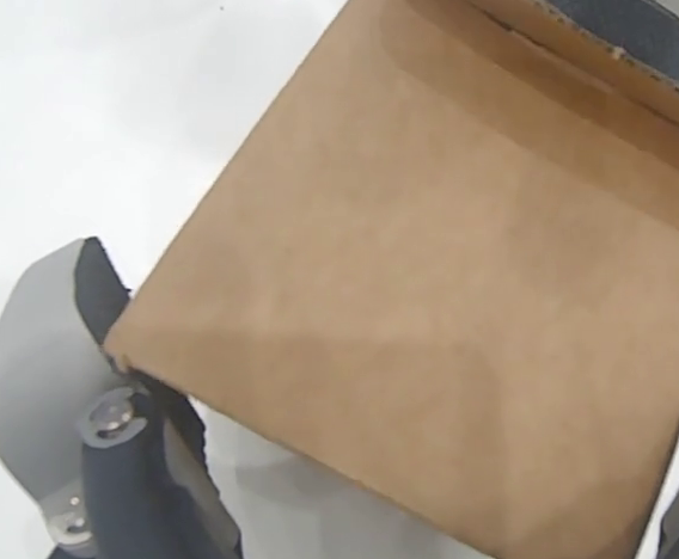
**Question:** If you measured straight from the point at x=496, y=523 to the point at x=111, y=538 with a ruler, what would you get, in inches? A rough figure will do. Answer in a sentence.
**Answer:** distance from the point at x=496, y=523 to the point at x=111, y=538 is roughly 2 inches

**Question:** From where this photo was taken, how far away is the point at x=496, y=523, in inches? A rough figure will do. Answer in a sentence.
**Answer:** In camera coordinates, the point at x=496, y=523 has a depth of 3 inches.

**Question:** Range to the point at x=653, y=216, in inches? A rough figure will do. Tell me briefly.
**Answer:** The depth of the point at x=653, y=216 is 4 inches.

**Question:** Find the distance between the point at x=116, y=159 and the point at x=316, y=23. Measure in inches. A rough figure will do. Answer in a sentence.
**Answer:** Measured point to point, the point at x=116, y=159 and the point at x=316, y=23 are 3 inches apart.

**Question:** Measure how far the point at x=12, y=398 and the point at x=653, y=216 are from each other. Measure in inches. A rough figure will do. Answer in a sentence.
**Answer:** The distance of the point at x=12, y=398 from the point at x=653, y=216 is about 4 inches.

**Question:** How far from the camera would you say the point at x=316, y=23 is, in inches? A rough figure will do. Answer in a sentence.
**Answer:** The picture puts the point at x=316, y=23 at a depth of 8 inches.

